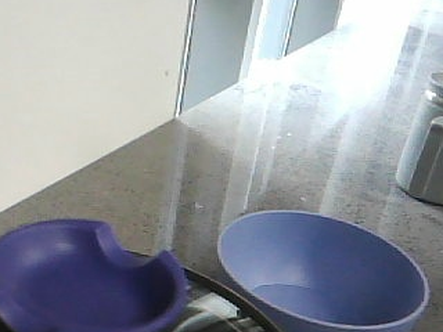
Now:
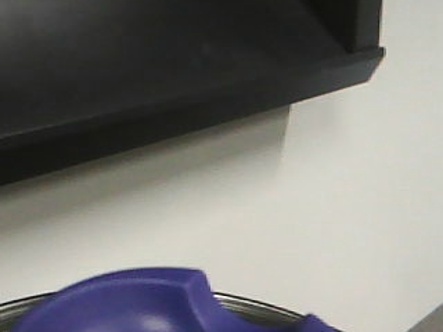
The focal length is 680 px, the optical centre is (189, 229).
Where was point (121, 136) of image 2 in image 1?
out of view
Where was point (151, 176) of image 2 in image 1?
out of view
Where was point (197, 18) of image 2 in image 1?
out of view
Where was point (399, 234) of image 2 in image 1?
[79, 55]
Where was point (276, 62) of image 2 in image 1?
out of view
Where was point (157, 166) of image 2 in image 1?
out of view
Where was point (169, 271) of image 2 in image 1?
moved
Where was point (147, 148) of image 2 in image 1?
out of view
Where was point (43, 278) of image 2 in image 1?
out of view
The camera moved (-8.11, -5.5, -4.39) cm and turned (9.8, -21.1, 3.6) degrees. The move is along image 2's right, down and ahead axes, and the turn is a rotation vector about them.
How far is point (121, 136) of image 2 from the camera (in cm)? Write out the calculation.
Match in image 1: out of view, so can't triangulate
Depth ≈ 32.6 cm
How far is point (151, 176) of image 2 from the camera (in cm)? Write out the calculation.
Match in image 1: out of view, so can't triangulate
Depth ≈ 43.3 cm
